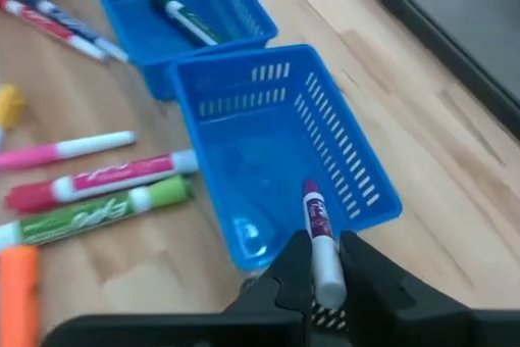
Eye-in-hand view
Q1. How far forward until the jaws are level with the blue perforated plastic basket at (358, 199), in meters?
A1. about 0.134 meters

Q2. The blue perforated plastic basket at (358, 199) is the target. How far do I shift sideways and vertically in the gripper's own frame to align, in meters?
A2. 0.037 meters to the right, 0.041 meters down

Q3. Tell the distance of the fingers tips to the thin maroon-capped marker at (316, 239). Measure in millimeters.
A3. about 9 millimeters

